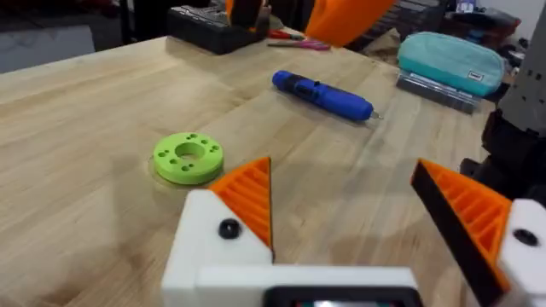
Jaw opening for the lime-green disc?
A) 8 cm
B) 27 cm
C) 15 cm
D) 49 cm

A)

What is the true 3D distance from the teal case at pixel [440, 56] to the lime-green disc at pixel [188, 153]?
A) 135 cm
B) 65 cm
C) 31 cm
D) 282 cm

B)

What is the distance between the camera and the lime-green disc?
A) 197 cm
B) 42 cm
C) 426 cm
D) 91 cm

B)

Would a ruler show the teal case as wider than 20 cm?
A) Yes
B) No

B)

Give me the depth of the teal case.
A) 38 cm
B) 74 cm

B)

